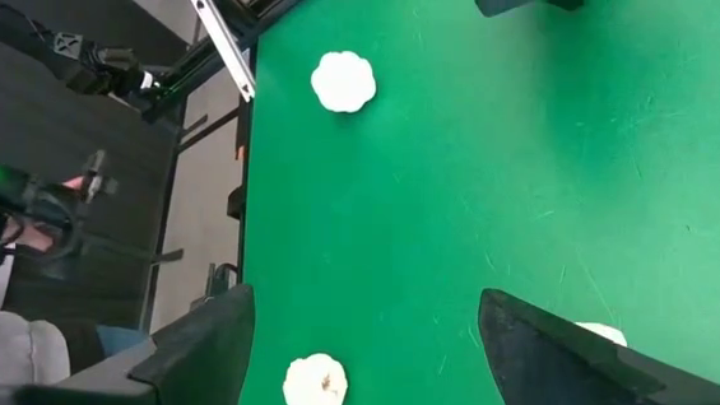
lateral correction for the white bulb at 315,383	left
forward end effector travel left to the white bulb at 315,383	0.14 metres
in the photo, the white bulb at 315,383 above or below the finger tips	below
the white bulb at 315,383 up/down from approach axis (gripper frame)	down: 0.15 metres
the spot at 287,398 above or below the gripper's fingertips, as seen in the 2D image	below
